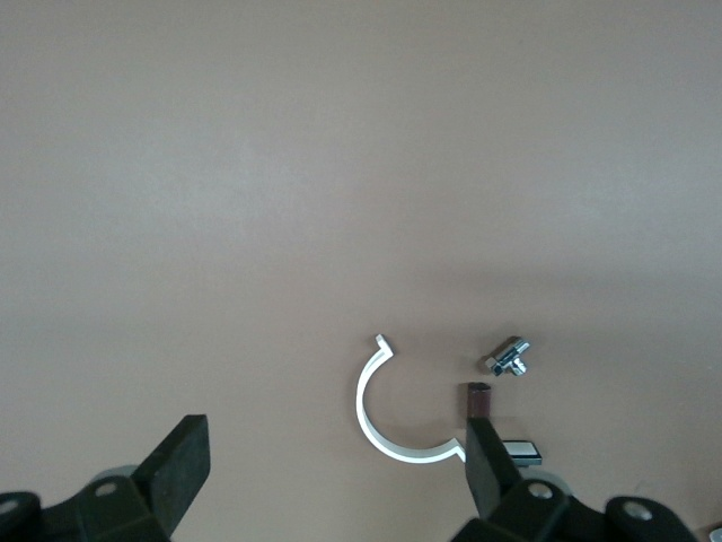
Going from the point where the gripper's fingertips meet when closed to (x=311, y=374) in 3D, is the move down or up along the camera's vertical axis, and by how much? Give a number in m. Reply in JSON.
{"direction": "down", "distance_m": 0.068}

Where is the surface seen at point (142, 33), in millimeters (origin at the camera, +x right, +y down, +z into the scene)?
(-275, -300, 537)

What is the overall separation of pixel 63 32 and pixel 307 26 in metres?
0.30

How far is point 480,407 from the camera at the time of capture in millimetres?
559

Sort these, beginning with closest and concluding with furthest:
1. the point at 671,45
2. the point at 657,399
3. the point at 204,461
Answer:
the point at 204,461, the point at 671,45, the point at 657,399

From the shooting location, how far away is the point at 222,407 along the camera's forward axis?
1.926ft

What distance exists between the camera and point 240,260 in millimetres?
565

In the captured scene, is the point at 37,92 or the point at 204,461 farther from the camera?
the point at 37,92

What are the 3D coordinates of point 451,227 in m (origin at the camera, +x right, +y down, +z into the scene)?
(0.111, -0.061, 0.557)

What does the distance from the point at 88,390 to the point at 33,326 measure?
0.11m

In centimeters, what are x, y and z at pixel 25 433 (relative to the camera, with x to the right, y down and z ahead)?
(-46.6, 21.6, 59.5)

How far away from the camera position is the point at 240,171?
0.55 metres

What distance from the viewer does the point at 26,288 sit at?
57.3 cm

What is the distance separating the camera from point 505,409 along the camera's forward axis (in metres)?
0.58

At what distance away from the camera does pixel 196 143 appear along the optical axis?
55.0 centimetres

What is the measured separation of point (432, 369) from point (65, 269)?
50.0 centimetres

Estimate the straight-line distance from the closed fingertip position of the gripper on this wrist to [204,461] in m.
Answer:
0.05

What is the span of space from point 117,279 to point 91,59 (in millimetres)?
277

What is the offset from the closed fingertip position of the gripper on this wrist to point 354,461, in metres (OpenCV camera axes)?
(-0.003, 0.189, 0.428)

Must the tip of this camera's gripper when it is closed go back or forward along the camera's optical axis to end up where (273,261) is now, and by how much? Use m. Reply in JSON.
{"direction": "forward", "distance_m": 0.400}

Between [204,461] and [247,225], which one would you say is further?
[247,225]

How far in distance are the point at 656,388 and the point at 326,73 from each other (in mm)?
591

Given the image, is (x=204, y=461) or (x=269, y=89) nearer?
(x=204, y=461)

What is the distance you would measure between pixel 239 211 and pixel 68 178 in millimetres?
225

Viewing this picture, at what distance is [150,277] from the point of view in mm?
569

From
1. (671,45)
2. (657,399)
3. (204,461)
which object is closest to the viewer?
(204,461)

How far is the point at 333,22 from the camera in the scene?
533 millimetres
